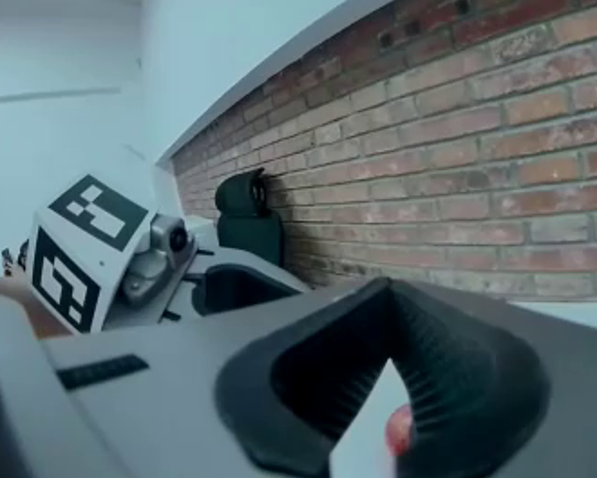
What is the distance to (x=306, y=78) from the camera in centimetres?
71.3

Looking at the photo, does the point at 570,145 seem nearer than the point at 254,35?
Yes

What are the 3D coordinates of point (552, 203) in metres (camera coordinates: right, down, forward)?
(0.423, -0.031, 0.334)

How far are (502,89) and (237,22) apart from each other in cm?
76.2

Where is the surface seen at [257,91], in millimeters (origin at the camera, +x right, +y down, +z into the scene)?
(-178, -517, 941)

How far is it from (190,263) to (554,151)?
51.5cm

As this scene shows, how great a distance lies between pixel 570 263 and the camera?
1.128ft

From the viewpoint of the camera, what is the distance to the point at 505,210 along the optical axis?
1.349ft

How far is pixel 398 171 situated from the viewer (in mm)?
575

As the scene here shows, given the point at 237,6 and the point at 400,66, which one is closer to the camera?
the point at 400,66

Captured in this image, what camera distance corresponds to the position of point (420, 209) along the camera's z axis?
1.857ft

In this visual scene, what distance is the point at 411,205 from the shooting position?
1.911 ft

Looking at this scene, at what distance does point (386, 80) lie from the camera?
0.510 m

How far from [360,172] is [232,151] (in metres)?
0.771

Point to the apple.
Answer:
(398, 424)

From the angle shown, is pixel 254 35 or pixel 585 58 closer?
pixel 585 58

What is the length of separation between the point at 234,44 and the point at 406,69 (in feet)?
1.833

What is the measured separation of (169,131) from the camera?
1.582 m
